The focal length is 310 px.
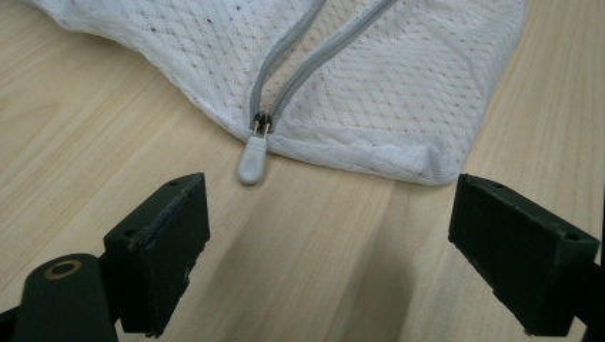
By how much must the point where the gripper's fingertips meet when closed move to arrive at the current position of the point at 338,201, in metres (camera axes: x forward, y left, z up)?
(0.015, -0.005, -0.005)

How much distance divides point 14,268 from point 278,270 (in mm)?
95

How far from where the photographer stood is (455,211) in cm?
9.2

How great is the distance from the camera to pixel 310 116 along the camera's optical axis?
14.8 centimetres

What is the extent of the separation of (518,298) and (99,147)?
0.518 feet

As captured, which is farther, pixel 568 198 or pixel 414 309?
pixel 568 198

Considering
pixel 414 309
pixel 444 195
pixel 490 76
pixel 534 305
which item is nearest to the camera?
pixel 534 305

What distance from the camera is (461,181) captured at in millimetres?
90

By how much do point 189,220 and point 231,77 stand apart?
0.310ft

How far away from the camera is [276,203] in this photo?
12.7 cm

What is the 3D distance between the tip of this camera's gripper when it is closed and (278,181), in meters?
0.027

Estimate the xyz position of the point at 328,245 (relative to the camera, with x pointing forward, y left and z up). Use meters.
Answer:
(0.120, -0.010, -0.029)

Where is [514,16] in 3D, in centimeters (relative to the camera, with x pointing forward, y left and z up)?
(19.1, -13.2, 9.6)

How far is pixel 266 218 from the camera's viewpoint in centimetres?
12.4

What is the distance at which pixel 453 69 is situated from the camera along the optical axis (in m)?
0.167

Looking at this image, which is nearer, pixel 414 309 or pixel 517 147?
pixel 414 309

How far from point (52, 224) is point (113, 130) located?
0.149 feet

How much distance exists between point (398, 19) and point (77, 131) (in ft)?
0.591

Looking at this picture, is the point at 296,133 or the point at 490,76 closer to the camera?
the point at 296,133

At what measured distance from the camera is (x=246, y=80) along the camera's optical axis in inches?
6.05

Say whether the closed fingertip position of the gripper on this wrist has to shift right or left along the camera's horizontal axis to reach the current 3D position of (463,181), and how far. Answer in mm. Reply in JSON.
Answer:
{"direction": "right", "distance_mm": 37}

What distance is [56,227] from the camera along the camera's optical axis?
4.64 inches

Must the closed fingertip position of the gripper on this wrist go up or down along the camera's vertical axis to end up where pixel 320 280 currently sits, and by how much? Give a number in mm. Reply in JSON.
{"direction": "down", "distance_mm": 33}

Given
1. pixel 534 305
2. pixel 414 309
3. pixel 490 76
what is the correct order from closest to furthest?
pixel 534 305
pixel 414 309
pixel 490 76

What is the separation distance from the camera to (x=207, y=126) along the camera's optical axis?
0.467 feet

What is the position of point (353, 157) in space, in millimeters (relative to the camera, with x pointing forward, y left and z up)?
(139, -23, 6)
